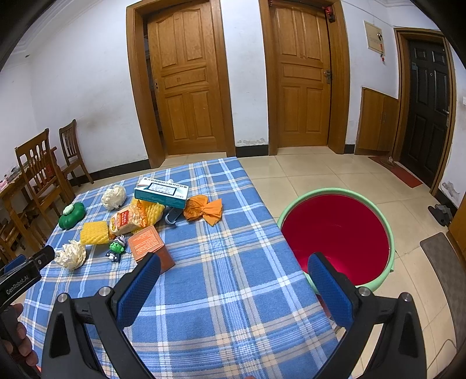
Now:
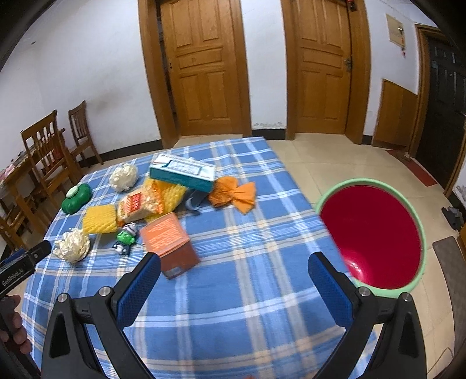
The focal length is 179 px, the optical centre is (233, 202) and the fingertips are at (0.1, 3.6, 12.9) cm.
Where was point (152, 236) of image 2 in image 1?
[136, 243]
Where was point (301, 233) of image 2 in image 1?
[259, 239]
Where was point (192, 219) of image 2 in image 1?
[171, 232]
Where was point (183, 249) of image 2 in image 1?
[161, 253]
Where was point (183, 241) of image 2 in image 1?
[159, 246]
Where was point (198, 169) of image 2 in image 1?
[174, 190]
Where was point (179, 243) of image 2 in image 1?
[156, 248]
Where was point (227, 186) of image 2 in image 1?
[199, 203]
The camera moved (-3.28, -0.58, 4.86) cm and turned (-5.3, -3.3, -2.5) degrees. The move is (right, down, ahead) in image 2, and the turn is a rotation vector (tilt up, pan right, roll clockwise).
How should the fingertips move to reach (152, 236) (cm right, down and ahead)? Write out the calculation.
Match in image 1: (136, 243)
Lens distortion: too large to triangulate
Depth by eye ≈ 16.8 cm
Right of the camera ≈ -8.3 cm
Down from the camera ≈ 3.5 cm
From the fingertips = (right, down, depth) − fingertips = (-8.3, 3.5, 16.8) − (0.1, 3.6, 12.9) = (-8.4, -0.1, 3.9) cm
Between the fingers? no
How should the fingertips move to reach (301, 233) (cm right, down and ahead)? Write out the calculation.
Match in image 1: (259, 239)
Lens distortion: too large to triangulate
Depth by eye ≈ 20.6 cm
Right of the camera ≈ 8.3 cm
Down from the camera ≈ 3.8 cm
From the fingertips = (right, down, depth) − fingertips = (8.3, 3.8, 20.6) − (0.1, 3.6, 12.9) = (8.2, 0.2, 7.7) cm
Between the fingers? no
